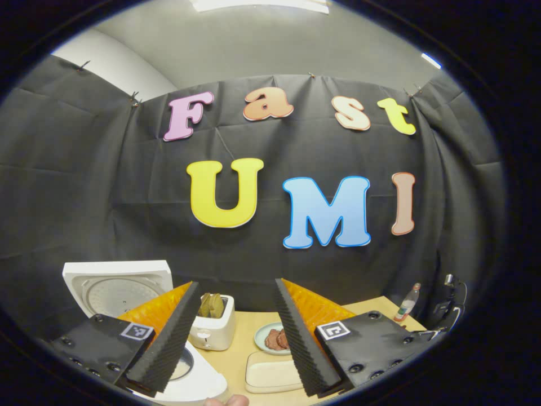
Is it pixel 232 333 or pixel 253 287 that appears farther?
pixel 253 287

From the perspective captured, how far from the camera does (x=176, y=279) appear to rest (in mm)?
731

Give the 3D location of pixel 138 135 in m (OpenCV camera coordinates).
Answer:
(-0.784, -0.490, 0.807)

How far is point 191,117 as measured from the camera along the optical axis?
81.0cm

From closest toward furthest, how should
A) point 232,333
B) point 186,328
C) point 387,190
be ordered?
1. point 186,328
2. point 232,333
3. point 387,190

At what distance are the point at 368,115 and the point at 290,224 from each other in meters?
0.729

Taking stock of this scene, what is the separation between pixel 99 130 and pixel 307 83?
1.209 m

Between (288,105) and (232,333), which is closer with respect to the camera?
(232,333)

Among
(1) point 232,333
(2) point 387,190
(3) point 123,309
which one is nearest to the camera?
(3) point 123,309

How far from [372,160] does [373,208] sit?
24.0 centimetres

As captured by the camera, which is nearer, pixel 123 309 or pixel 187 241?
pixel 123 309

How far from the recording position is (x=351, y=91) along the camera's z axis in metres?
0.722

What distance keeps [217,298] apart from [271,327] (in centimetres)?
28.1

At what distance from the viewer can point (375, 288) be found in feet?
2.223

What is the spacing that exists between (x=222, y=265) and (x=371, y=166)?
824 mm

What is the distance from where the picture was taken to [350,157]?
0.708 m

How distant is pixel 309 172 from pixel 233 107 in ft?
1.767

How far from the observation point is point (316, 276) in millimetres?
700

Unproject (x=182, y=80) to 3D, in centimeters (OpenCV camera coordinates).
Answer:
(-112.0, -199.4, 175.0)

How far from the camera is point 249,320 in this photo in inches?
25.05

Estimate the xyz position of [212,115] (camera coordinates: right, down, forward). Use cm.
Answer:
(-27.9, -52.5, 80.1)

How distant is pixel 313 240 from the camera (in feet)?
2.320

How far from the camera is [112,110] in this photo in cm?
64.6
